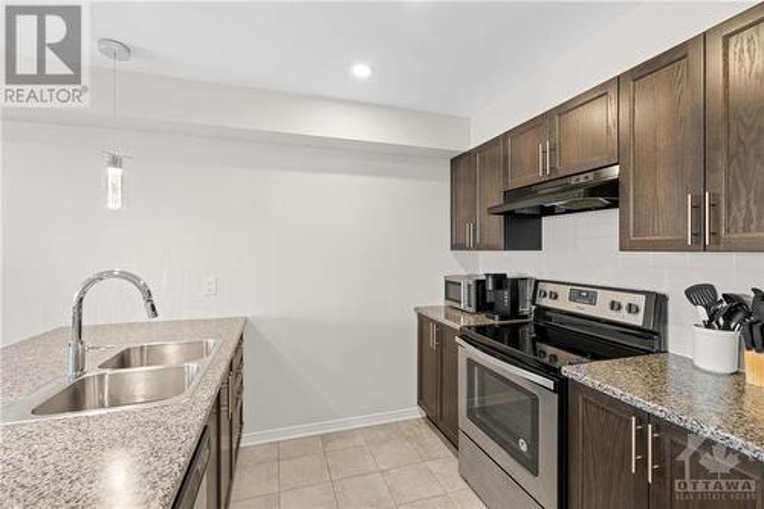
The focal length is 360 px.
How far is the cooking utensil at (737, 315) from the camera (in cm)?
138.6
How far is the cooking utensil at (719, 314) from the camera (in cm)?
142.4
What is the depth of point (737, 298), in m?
1.42
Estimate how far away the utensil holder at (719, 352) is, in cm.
138.0
